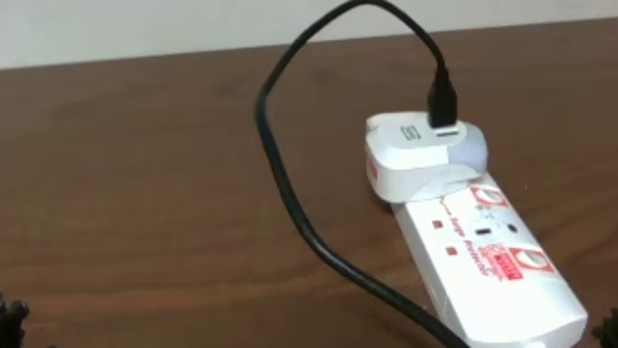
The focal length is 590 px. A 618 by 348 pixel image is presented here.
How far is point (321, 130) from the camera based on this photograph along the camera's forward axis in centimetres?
47.0

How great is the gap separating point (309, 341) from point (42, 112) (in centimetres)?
34.6

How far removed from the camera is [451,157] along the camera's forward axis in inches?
13.44

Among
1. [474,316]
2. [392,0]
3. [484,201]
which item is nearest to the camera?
[474,316]

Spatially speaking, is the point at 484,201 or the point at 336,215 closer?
the point at 484,201

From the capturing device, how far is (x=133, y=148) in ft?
1.503

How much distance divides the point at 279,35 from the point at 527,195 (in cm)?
32.4

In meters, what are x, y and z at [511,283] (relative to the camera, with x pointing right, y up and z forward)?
(0.100, -0.053, 0.296)

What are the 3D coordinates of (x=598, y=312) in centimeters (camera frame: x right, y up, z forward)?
(15.0, -7.1, 31.2)

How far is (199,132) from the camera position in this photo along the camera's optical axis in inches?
18.71

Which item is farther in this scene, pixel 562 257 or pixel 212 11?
pixel 212 11

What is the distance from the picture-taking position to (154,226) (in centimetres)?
38.0

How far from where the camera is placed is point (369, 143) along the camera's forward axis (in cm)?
35.5

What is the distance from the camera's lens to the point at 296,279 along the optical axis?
0.337 metres

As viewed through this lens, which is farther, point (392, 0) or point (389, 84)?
point (392, 0)

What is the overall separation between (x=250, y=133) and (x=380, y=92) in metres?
0.127

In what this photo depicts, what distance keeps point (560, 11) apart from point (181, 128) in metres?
0.439

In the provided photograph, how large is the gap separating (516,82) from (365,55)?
0.147m

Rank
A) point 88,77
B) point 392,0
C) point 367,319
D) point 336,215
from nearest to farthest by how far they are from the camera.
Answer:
point 367,319, point 336,215, point 88,77, point 392,0

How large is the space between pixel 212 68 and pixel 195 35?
0.172 ft

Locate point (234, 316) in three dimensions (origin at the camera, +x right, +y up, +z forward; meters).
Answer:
(-0.040, -0.075, 0.318)

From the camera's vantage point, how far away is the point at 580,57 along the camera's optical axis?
1.864 ft

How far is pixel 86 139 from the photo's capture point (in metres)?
0.474
